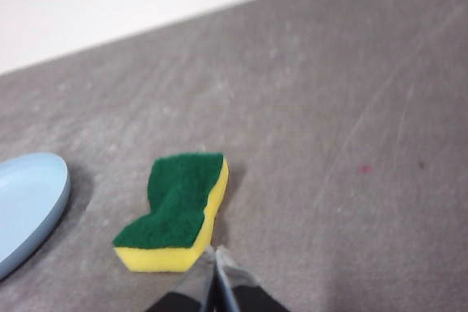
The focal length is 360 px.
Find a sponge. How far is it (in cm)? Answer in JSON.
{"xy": [166, 239], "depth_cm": 24.7}
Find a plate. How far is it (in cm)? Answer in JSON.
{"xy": [7, 209], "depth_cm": 40.1}
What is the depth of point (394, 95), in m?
0.33
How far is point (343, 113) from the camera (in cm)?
33.7
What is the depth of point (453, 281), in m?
0.20
